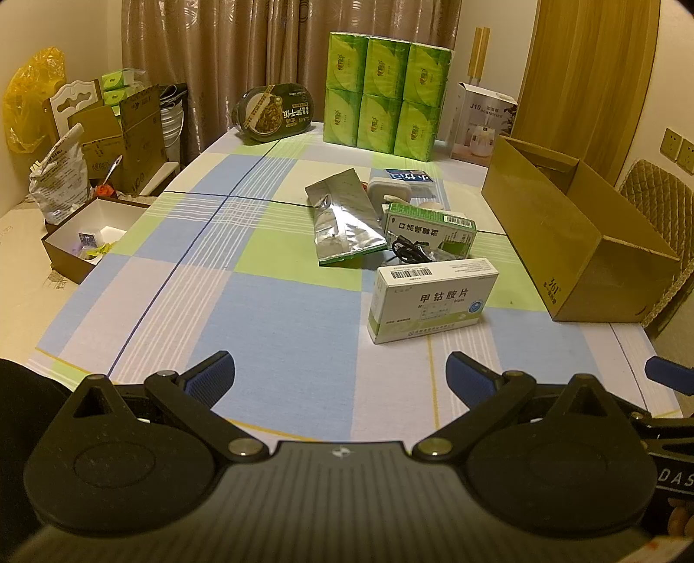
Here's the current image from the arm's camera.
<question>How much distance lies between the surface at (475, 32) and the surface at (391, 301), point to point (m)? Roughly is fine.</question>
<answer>~1.30 m</answer>
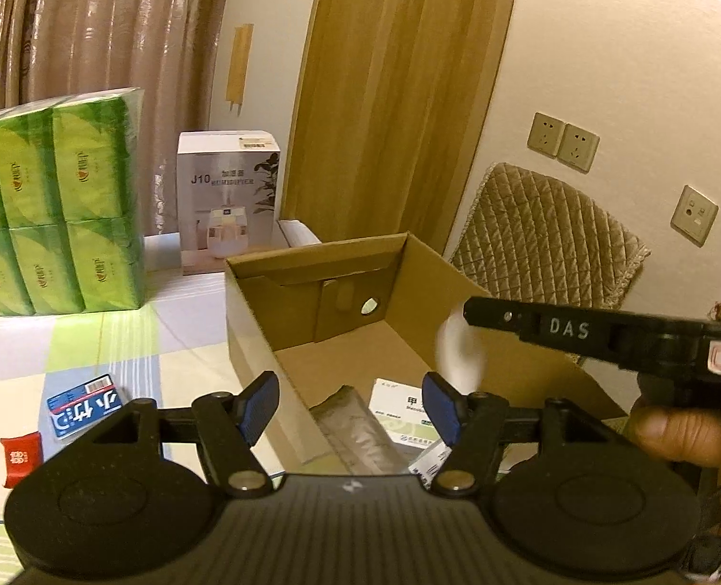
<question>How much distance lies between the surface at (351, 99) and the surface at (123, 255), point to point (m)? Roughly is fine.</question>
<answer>~0.47 m</answer>
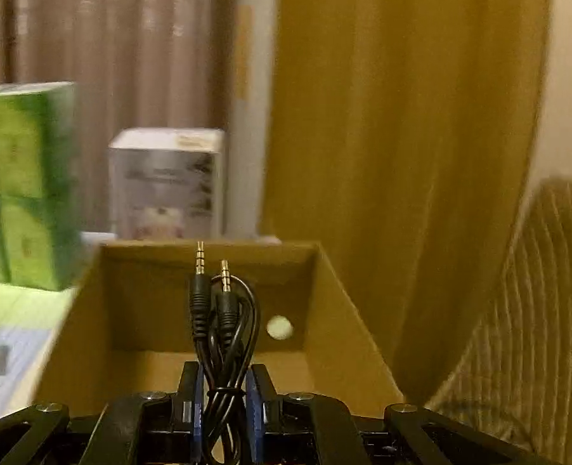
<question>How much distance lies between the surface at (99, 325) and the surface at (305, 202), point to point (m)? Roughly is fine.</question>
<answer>~0.44 m</answer>
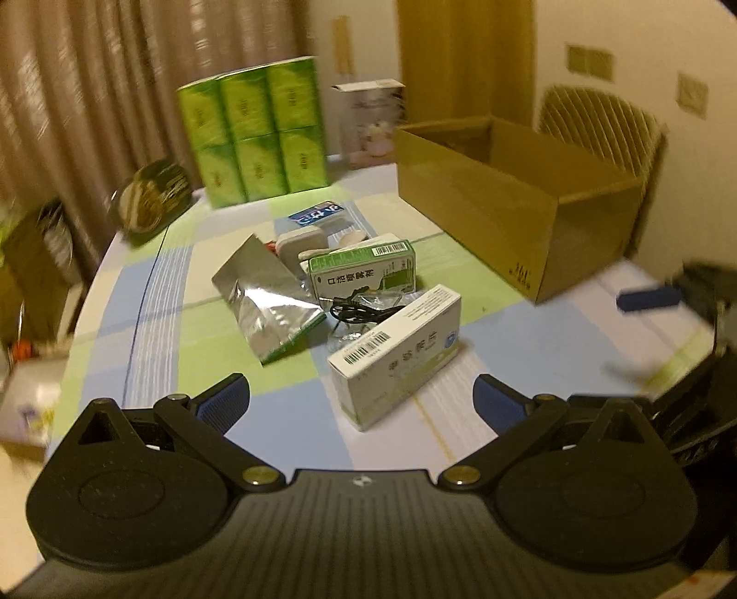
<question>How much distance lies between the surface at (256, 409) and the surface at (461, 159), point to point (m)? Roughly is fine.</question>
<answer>~0.35 m</answer>
